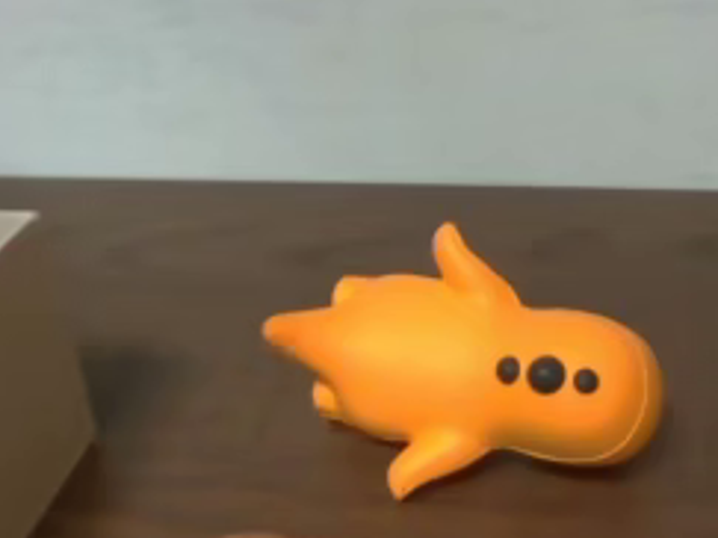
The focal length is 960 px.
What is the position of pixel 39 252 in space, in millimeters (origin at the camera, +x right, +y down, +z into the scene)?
(-114, -6, 365)

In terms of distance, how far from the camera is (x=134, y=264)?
55.3 centimetres

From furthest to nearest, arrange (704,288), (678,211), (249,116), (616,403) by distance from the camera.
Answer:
(249,116)
(678,211)
(704,288)
(616,403)

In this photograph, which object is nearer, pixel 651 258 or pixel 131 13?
pixel 651 258

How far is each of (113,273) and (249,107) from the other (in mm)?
151

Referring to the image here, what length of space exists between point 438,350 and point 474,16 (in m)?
0.297

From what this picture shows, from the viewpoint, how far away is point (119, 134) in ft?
2.141

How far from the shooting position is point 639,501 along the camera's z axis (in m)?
0.345

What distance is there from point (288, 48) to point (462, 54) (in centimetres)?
10.8

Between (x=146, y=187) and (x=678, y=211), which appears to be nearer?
(x=678, y=211)

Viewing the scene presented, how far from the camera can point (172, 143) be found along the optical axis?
65.0 centimetres

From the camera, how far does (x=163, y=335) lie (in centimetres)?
48.1

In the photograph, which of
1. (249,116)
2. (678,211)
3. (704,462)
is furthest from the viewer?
(249,116)

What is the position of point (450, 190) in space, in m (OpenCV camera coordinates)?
(0.060, -0.050, 0.618)

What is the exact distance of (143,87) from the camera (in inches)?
24.93

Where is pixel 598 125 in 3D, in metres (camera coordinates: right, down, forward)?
(0.152, -0.091, 0.598)

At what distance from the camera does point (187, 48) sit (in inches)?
24.28

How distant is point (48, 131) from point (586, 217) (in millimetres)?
355

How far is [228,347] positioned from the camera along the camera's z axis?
0.467m

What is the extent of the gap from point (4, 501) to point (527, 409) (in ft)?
0.609

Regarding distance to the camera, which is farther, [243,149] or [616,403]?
[243,149]

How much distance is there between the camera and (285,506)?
36.1 cm

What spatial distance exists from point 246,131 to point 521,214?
7.44 inches
